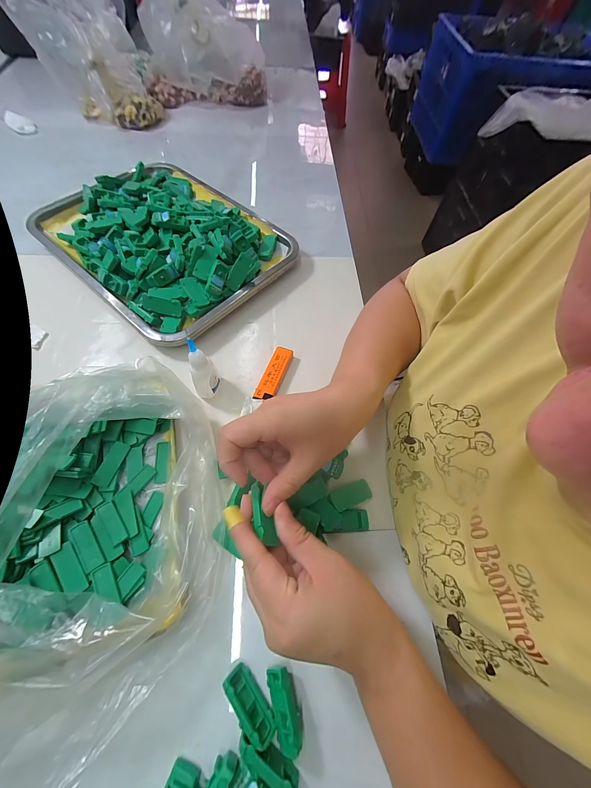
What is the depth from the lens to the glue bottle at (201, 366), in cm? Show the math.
Edge pixels: (190, 339), (208, 399)
Real size parallel to the image plane: about 6.7 cm
Size in the image = sqrt((208 - 190)^2 + (399 - 339)^2) = 63 px
Focal length: about 280 px
Depth = focal length * real size / size in the image = 280 * 6.7 / 63 = 29.8 cm
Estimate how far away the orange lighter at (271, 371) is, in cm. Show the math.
Edge pixels: (286, 348), (261, 400)
Real size parallel to the image plane: about 7.0 cm
Size in the image = sqrt((286 - 261)^2 + (400 - 348)^2) = 58 px
Depth = focal length * real size / size in the image = 280 * 7.0 / 58 = 33.8 cm
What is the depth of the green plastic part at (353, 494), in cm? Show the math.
Edge pixels: (331, 503), (370, 488)
Real size parallel to the image plane: about 4.2 cm
Size in the image = sqrt((370 - 331)^2 + (503 - 488)^2) = 42 px
Depth = focal length * real size / size in the image = 280 * 4.2 / 42 = 28.0 cm
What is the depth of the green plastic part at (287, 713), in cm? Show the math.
Edge pixels: (277, 666), (295, 760)
Real size parallel to the image plane: about 7.0 cm
Size in the image = sqrt((295 - 277)^2 + (760 - 666)^2) = 96 px
Depth = focal length * real size / size in the image = 280 * 7.0 / 96 = 20.4 cm
